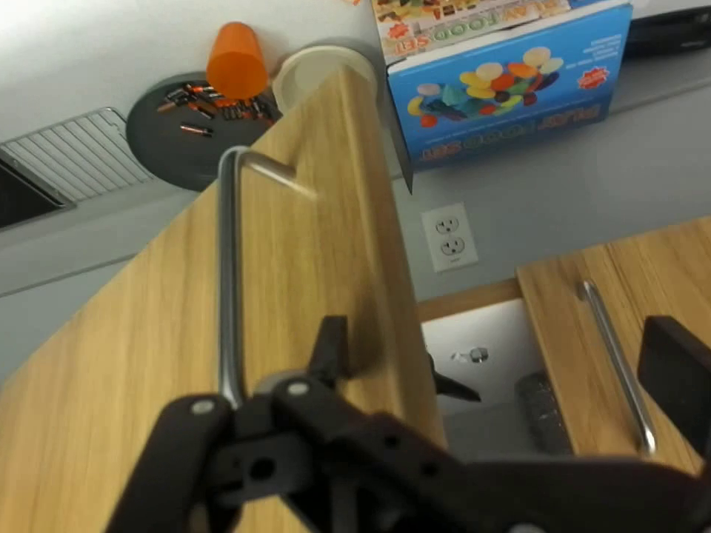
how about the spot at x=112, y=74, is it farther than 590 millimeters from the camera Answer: yes
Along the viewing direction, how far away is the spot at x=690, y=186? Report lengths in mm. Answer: 758 millimeters
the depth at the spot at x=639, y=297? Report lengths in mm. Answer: 360 millimeters
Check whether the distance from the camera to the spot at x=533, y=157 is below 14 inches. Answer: no
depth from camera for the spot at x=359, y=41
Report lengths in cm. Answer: 79.1 centimeters
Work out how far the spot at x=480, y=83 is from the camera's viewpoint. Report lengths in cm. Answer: 65.4 centimeters
